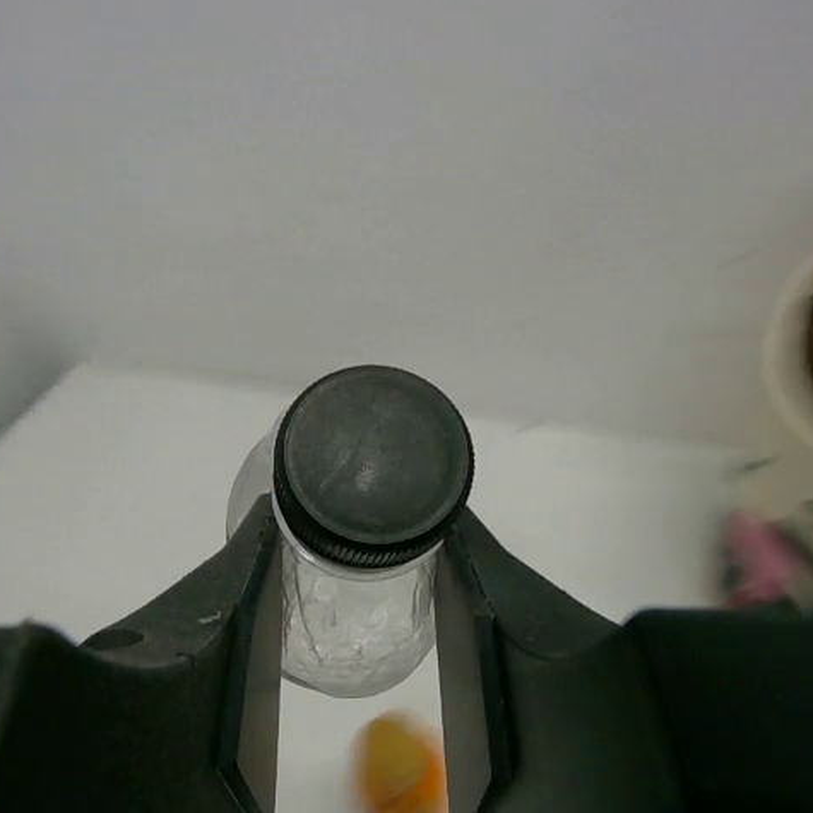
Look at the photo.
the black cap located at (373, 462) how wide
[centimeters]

I'd say 2.9 cm.

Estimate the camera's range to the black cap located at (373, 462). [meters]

It's 0.096 m away.

